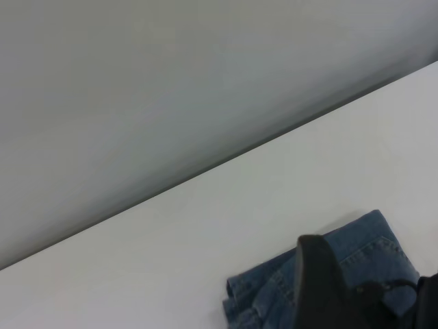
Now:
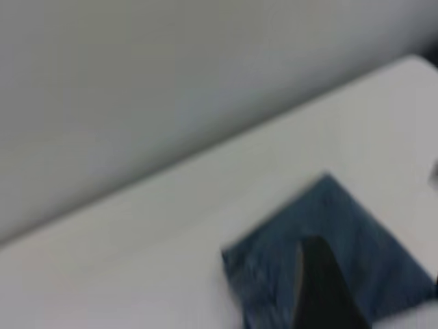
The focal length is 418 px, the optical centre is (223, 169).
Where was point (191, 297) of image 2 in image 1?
out of view
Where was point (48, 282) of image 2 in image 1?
out of view
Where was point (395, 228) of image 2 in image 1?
out of view
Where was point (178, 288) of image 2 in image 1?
out of view
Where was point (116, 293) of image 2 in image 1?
out of view
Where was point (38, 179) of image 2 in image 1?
out of view
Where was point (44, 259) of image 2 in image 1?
out of view
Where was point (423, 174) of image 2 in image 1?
out of view
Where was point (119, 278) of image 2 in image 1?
out of view
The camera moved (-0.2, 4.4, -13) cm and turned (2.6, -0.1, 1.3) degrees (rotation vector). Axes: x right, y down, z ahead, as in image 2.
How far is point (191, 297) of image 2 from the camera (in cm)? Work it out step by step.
In image 1: out of view, so can't triangulate
Depth by eye ≈ 44.5 cm
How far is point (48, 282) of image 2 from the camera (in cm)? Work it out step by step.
In image 1: out of view, so can't triangulate
Depth by eye ≈ 48.1 cm
